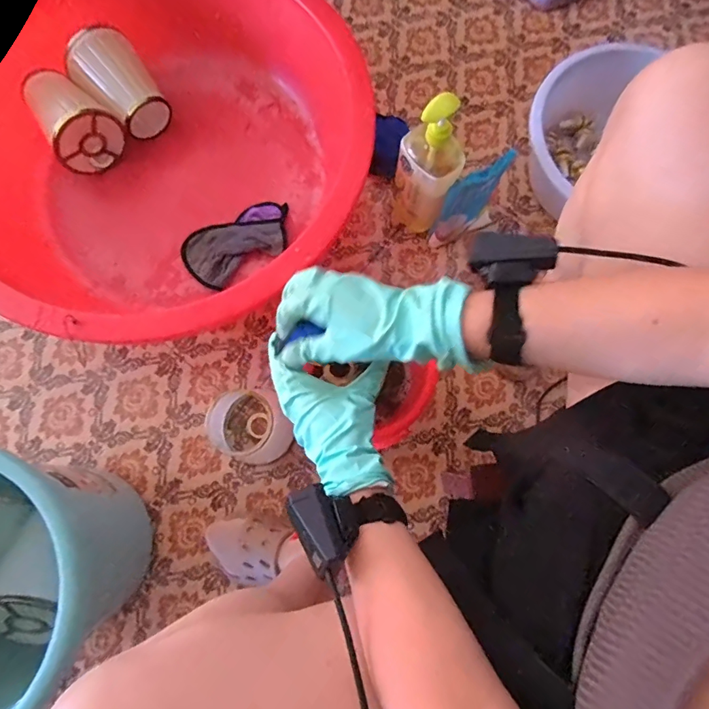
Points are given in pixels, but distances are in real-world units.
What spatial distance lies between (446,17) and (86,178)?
0.835m

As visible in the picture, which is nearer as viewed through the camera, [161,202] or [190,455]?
[190,455]

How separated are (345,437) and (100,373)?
0.575 meters

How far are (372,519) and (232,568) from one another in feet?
1.389

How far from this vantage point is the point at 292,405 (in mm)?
453

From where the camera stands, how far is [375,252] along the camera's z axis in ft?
2.737

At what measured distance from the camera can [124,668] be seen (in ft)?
0.931

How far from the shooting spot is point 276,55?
840 millimetres

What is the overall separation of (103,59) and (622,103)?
843 mm

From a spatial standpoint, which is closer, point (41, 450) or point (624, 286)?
point (624, 286)

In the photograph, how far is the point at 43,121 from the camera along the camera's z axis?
0.784 meters

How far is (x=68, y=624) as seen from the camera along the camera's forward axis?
467mm

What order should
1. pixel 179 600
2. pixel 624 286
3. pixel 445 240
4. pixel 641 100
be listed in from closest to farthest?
pixel 624 286 < pixel 641 100 < pixel 179 600 < pixel 445 240

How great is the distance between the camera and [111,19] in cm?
87.4

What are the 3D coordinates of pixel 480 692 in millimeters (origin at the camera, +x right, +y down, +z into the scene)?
(78, 209, 273)

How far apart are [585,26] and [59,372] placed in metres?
1.306

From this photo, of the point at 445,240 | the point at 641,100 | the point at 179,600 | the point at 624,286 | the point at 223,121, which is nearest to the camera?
the point at 624,286

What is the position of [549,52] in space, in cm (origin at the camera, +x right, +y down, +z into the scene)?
(42.5, -65.9, 96.4)

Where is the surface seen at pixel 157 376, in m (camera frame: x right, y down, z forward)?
(-0.350, 0.039, 0.784)

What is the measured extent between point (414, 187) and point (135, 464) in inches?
25.73

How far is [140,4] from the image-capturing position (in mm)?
861

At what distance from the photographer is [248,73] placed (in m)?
0.896
